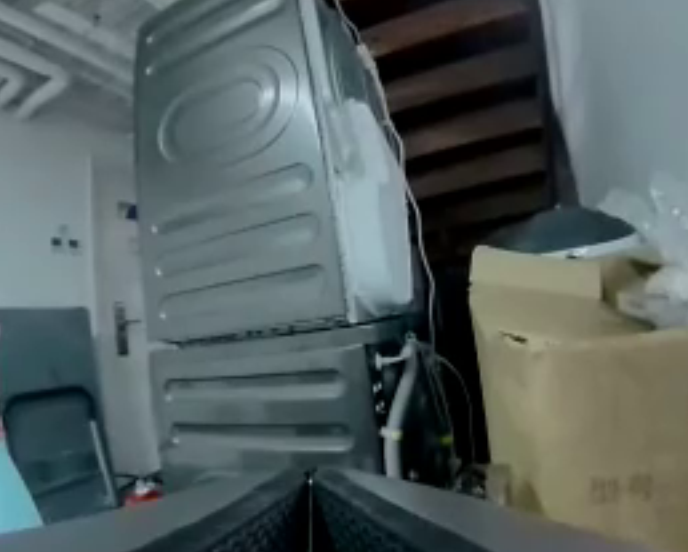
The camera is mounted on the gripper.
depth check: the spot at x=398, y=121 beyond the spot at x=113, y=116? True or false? False
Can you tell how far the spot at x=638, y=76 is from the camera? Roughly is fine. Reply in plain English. Around 98 cm.
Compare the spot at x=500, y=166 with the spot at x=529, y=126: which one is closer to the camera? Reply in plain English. The nearer one is the spot at x=529, y=126.
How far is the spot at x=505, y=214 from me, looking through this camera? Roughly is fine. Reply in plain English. The spot at x=505, y=214 sits about 229 cm away.
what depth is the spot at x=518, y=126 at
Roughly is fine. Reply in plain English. Roughly 182 cm.
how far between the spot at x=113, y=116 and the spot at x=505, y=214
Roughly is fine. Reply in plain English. About 257 cm.
